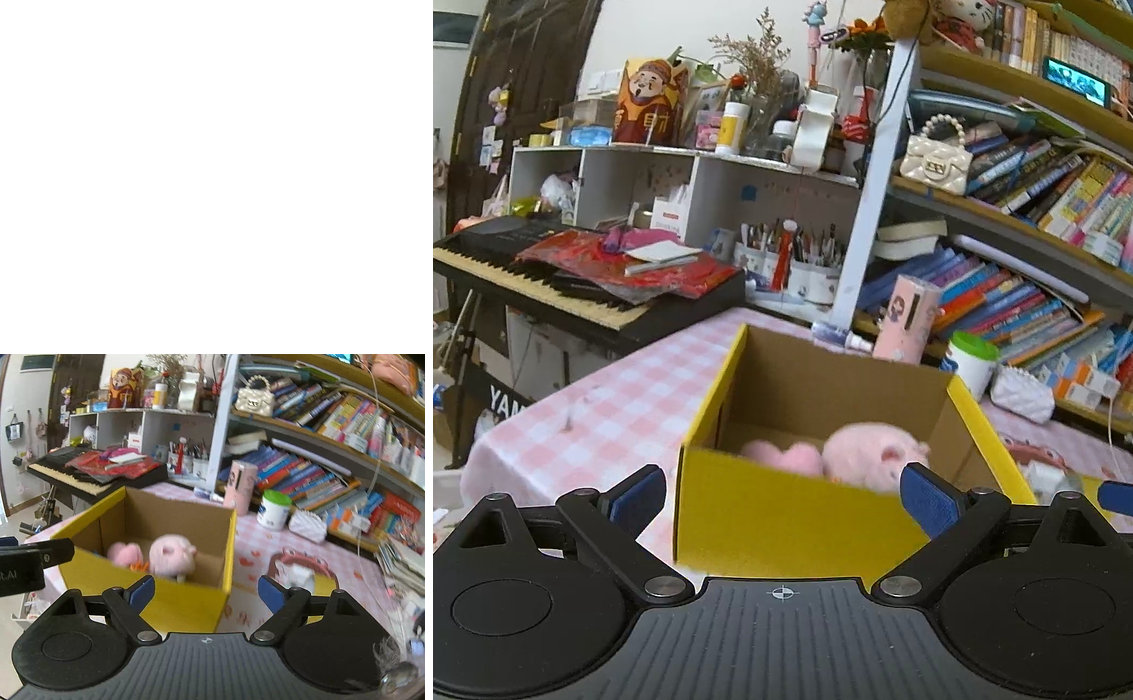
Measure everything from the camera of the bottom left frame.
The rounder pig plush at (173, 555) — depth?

The depth is 285 millimetres.

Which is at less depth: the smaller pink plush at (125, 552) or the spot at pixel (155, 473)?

That's the smaller pink plush at (125, 552).

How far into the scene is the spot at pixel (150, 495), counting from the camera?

Maybe 393 millimetres.

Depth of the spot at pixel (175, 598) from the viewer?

Approximately 208 millimetres.

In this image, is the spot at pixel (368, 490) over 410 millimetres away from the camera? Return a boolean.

True

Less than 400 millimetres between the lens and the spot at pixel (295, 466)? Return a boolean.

False

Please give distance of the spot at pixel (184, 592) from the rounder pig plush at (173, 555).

Around 94 millimetres.

